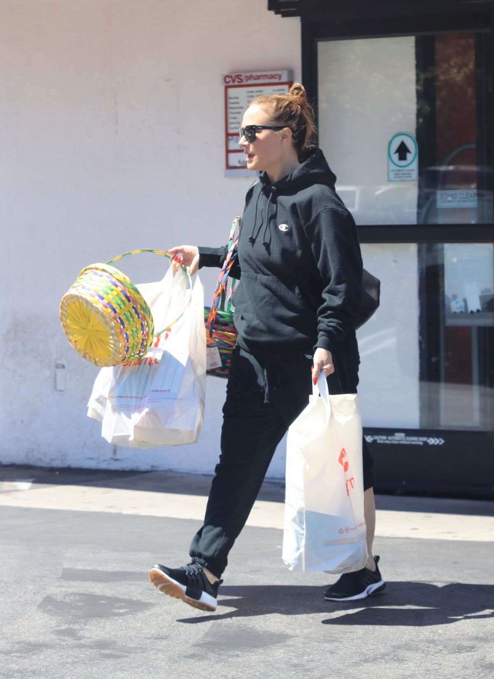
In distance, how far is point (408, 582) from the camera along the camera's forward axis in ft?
28.7

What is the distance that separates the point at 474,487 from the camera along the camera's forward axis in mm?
12047

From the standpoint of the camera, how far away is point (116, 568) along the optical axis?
9.12m

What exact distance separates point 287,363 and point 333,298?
0.53 m

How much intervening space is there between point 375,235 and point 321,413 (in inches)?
204

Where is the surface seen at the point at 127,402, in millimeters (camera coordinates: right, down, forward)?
(-485, 255, 8211)

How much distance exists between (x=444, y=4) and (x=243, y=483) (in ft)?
15.9

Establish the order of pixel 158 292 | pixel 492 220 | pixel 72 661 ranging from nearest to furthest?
pixel 72 661 < pixel 158 292 < pixel 492 220

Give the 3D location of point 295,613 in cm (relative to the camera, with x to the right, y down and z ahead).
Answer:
(19, 107, 786)

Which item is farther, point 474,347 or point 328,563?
point 474,347

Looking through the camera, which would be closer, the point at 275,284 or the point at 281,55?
the point at 275,284

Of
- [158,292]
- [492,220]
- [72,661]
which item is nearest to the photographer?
[72,661]

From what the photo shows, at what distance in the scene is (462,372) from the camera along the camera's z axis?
12437 millimetres

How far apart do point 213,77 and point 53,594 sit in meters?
5.38

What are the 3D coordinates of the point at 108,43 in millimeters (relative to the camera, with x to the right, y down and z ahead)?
(-909, -1953, 13297)

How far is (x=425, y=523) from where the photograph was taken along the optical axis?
36.2 ft

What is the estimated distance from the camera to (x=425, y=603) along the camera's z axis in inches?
319

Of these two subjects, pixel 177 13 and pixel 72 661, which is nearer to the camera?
pixel 72 661

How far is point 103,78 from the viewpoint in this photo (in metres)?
13.4

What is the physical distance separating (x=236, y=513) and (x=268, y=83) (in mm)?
5282

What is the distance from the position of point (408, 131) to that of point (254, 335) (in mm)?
5097

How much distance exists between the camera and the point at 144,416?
8.05 meters

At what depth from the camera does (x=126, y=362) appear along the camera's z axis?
8242 mm
